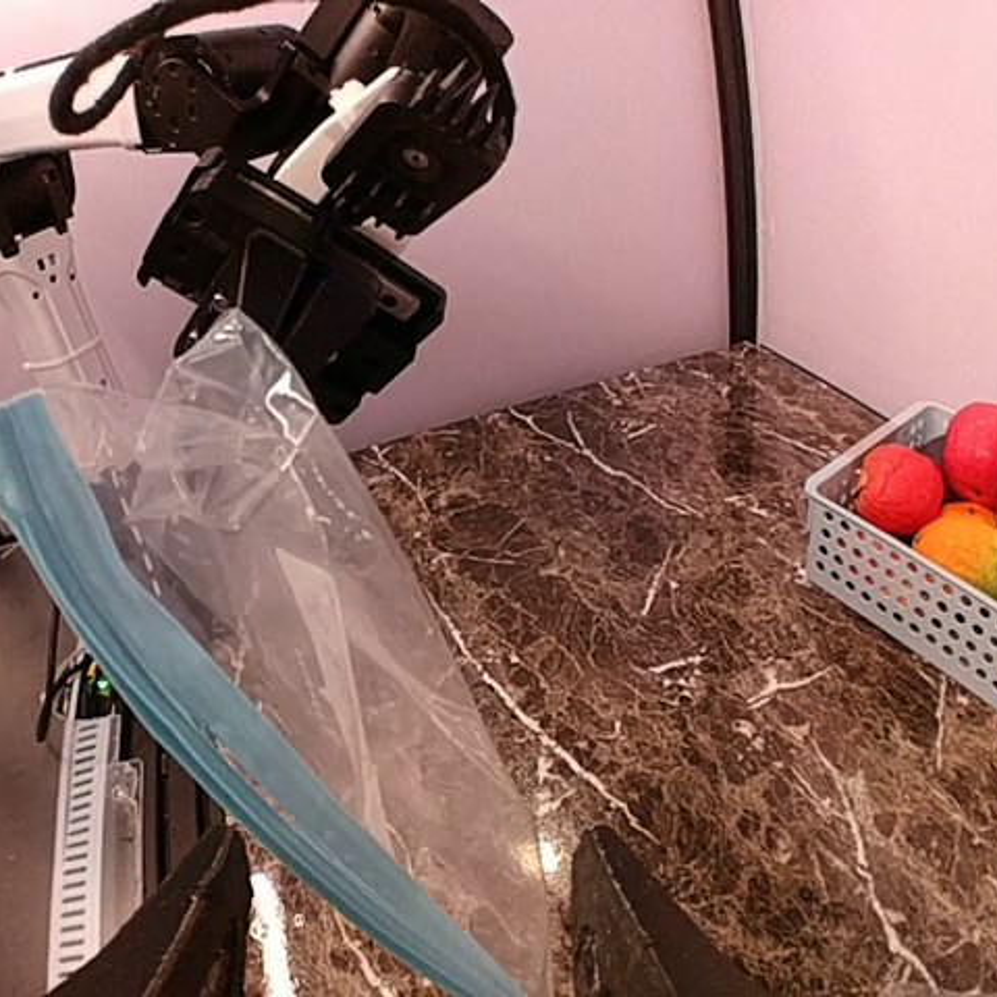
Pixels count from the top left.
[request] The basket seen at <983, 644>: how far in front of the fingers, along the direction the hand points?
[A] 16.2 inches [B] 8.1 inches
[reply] [B]
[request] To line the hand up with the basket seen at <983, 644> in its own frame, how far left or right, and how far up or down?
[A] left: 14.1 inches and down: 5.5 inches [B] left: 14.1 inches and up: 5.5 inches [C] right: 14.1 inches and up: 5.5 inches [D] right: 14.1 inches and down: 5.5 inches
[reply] [D]
